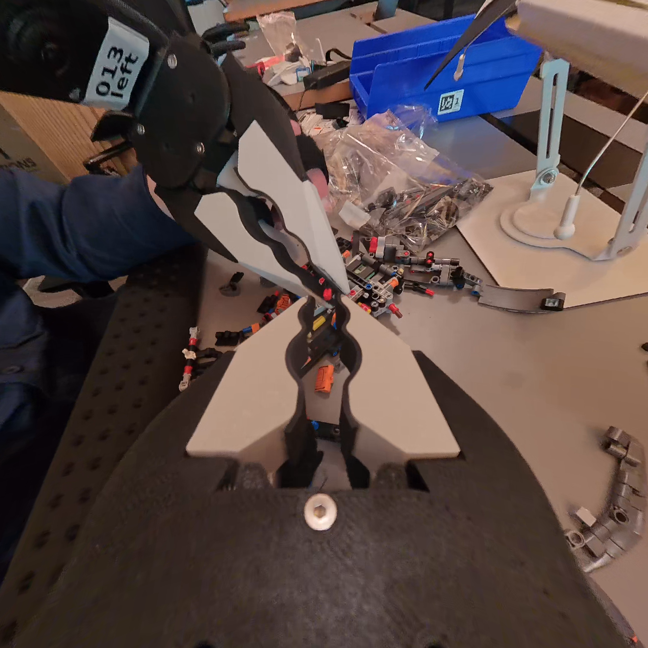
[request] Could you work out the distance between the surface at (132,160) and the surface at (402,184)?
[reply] 24.3 inches
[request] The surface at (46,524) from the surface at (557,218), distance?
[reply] 21.2 inches
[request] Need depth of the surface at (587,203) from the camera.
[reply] 12.8 inches
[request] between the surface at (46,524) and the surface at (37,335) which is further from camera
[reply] the surface at (37,335)
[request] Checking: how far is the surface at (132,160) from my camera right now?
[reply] 24.3 inches
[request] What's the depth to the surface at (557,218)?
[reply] 12.1 inches
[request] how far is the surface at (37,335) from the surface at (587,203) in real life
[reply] 26.0 inches
